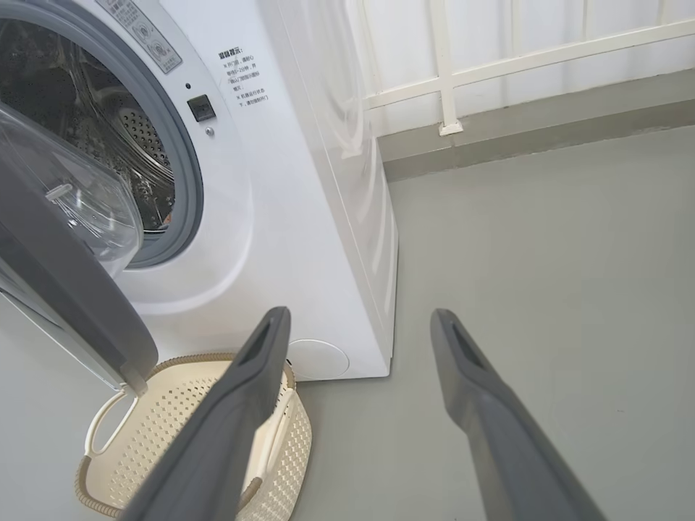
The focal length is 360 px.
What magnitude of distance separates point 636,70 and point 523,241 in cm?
71.7

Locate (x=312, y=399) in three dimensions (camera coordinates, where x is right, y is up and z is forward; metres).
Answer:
(-0.056, -0.223, 0.568)

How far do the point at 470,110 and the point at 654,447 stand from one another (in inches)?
38.45

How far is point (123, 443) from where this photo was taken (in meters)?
0.507

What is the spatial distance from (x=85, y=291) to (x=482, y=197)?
853mm

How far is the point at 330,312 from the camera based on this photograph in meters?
0.472

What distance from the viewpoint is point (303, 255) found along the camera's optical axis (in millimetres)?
416

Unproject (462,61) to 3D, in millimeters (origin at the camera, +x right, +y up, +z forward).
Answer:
(324, 561, 989)

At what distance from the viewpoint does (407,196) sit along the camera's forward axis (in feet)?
3.302

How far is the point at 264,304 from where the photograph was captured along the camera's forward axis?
0.477m

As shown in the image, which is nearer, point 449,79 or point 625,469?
point 625,469

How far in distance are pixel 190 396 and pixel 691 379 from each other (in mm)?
706

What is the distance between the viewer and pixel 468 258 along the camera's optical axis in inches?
28.46

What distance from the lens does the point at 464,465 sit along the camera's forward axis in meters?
0.428

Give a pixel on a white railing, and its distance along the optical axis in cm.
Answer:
[444, 71], 97.3 cm

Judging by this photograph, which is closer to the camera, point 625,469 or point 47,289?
point 47,289

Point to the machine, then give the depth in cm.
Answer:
(292,239), 40.3 cm

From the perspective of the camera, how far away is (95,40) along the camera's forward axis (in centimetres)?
31.4

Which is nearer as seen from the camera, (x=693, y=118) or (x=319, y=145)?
(x=319, y=145)
